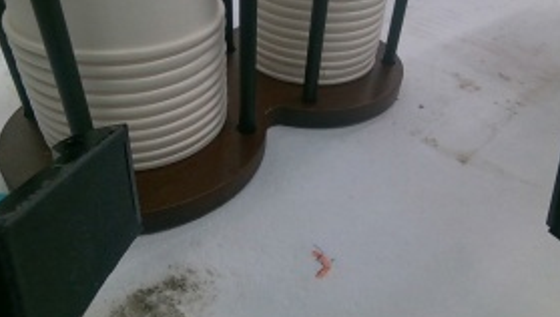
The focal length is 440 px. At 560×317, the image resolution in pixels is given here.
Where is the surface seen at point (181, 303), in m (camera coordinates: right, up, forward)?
(-0.030, -0.045, 0.139)

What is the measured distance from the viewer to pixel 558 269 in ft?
0.51

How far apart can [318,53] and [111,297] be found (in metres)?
0.12

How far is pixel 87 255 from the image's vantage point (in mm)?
76

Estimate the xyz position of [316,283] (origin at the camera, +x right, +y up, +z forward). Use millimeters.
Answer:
(12, -42, 147)

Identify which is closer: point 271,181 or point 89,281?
point 89,281

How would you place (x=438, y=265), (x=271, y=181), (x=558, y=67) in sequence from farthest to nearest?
(x=558, y=67) → (x=271, y=181) → (x=438, y=265)

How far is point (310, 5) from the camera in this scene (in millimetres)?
193

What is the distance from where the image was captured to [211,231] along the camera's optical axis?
16.1cm

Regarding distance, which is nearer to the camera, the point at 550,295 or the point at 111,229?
the point at 111,229

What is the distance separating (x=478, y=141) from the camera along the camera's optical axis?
0.692 ft

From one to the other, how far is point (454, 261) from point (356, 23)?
0.382ft

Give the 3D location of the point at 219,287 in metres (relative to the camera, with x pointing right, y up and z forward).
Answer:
(-0.019, -0.042, 0.144)

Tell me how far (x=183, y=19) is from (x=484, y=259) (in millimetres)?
136

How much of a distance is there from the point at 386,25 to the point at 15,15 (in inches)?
9.59

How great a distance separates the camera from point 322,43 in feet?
0.63

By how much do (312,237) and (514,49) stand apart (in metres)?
0.23

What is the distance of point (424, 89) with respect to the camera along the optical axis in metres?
0.25

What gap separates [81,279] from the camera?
0.242 ft

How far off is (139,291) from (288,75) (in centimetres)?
12.4

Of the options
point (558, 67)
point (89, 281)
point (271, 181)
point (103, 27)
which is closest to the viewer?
point (89, 281)

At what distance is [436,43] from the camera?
0.30 metres

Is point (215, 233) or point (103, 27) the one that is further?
point (215, 233)
